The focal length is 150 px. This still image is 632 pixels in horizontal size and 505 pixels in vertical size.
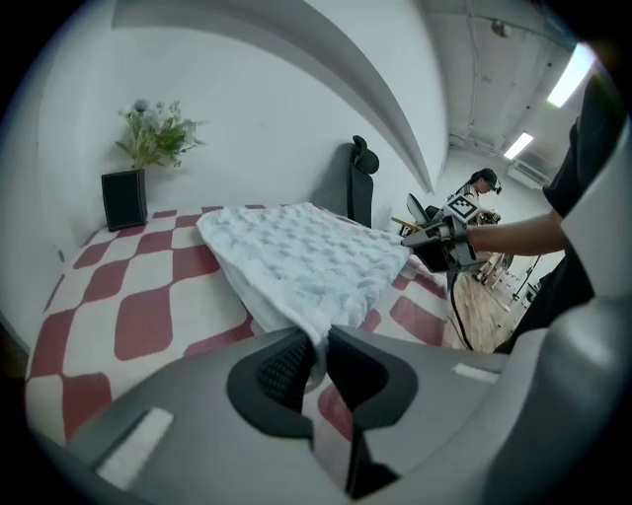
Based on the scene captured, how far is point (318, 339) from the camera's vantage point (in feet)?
0.306

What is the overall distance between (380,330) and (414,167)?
2374mm

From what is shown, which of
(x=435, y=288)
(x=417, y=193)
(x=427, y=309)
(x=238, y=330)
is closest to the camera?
(x=238, y=330)

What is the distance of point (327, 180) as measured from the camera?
0.763m

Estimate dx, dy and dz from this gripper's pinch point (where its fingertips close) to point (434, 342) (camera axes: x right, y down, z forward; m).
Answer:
(0.146, 0.065, 0.034)

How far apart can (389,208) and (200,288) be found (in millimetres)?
1906

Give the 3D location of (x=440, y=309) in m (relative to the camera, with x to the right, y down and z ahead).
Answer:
(0.219, 0.101, 0.203)

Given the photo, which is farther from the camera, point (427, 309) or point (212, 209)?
point (212, 209)

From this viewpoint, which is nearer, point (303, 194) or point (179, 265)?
point (179, 265)

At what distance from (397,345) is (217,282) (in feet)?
0.618

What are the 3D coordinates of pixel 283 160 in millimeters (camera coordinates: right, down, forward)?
(-127, -373, 544)

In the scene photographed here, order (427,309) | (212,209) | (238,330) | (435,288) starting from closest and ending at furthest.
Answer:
(238,330) < (427,309) < (435,288) < (212,209)

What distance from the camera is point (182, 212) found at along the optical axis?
1.031 ft

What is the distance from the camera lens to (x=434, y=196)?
3382 mm

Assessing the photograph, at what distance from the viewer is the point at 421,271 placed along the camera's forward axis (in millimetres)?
317

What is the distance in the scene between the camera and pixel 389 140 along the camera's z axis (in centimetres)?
98.7

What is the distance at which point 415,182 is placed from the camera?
79.52 inches

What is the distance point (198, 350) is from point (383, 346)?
0.138 m

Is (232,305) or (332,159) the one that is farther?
(332,159)

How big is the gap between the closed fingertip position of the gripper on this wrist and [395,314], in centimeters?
12.7

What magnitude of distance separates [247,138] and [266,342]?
586 millimetres

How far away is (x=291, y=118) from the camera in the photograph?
0.467 meters

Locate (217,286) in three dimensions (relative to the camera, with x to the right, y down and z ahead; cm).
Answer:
(-11.5, 4.2, 15.5)

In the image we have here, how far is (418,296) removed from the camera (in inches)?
8.90

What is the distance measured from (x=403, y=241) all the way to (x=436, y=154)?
3027mm

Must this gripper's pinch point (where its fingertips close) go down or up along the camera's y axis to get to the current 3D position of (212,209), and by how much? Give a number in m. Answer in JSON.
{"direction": "up", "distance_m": 0.175}

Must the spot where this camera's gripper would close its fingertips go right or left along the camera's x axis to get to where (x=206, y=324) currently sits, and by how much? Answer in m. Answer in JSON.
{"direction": "left", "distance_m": 0.109}
